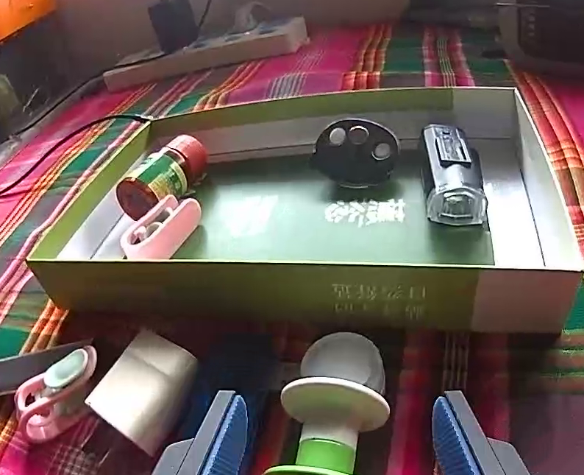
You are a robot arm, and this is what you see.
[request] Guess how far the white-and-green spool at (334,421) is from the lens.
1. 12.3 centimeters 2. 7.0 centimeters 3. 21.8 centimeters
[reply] 1.
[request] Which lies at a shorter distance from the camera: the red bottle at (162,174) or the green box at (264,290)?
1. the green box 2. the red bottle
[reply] 1.
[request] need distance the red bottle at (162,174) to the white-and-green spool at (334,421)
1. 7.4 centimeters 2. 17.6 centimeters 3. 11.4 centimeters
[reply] 2.
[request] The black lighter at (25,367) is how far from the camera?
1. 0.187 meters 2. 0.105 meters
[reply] 1.
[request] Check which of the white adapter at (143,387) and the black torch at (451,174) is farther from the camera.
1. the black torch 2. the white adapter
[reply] 1.
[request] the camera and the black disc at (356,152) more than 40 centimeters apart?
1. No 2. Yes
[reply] 1.
